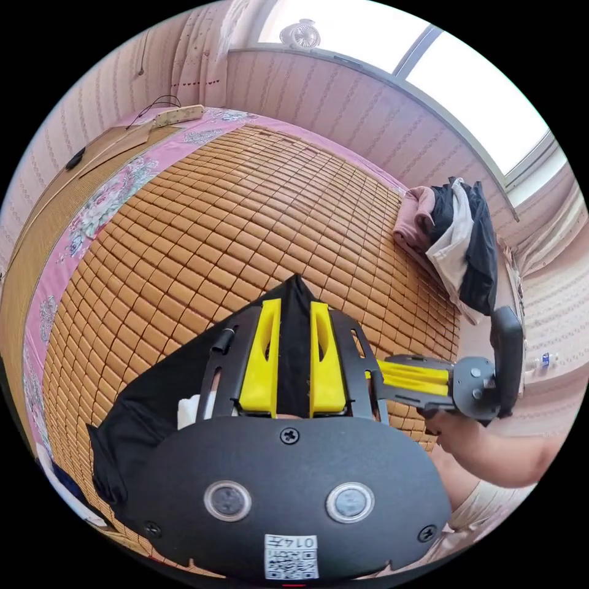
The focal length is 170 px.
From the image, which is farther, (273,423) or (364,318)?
(364,318)

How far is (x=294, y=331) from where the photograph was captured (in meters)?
0.238

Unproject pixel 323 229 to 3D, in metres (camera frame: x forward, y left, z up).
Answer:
(0.308, -0.050, 0.135)

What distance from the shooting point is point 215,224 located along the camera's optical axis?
254 millimetres

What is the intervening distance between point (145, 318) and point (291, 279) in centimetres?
22.5

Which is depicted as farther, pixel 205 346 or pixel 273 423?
pixel 205 346

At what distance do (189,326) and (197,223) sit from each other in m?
0.174

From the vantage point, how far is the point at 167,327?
19.3 centimetres

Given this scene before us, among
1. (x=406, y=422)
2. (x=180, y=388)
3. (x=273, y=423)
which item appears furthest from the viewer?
(x=406, y=422)

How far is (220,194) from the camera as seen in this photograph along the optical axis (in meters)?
0.275

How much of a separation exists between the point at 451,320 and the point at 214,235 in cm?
57.3

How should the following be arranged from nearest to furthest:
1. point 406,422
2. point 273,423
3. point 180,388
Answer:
point 273,423 → point 180,388 → point 406,422

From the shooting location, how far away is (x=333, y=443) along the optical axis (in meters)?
0.043

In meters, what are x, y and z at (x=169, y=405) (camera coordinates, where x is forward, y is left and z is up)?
(0.162, 0.165, -0.135)

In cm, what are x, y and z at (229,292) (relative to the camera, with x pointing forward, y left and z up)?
(23.1, 9.4, 1.3)

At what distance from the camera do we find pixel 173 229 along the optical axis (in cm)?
23.2

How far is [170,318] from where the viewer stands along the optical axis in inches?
7.78

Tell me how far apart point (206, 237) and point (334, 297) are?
22.8cm

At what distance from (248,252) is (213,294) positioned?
0.085 m

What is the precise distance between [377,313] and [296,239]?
0.189 m

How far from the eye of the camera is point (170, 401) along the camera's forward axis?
0.164m

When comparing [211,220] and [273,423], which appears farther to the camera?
[211,220]

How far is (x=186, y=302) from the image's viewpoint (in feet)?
0.688
